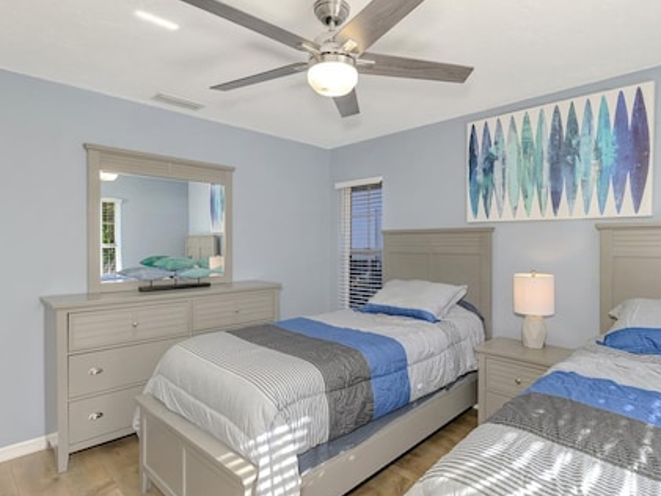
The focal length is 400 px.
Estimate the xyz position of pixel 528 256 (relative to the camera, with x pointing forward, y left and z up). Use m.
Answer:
(2.91, -1.53, -0.07)

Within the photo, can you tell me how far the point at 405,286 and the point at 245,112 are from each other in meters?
2.02

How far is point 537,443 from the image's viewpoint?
112cm

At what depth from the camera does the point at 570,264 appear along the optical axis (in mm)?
2689

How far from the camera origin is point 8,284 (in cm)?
277

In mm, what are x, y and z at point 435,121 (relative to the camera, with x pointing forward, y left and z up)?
(3502, -972, 1148)

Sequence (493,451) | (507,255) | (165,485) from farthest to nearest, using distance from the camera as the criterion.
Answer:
1. (507,255)
2. (165,485)
3. (493,451)

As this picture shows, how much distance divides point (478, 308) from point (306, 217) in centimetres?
210

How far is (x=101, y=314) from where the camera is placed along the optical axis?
2722 mm

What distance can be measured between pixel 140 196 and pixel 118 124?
563 millimetres

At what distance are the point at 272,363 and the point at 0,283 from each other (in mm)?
2003

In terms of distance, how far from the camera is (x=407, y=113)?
3350 mm

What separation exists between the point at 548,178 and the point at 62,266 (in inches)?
139

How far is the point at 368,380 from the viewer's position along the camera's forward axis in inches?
82.0

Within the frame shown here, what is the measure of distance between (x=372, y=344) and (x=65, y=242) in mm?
2299

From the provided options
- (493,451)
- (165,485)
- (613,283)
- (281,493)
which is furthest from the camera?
(613,283)

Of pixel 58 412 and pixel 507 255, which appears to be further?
pixel 507 255

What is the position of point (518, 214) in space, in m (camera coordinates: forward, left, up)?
(2.92, -1.46, 0.26)

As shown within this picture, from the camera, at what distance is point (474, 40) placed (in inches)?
82.4

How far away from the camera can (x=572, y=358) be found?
6.07ft

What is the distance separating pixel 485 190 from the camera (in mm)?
3120

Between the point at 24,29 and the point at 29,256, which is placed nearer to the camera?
the point at 24,29
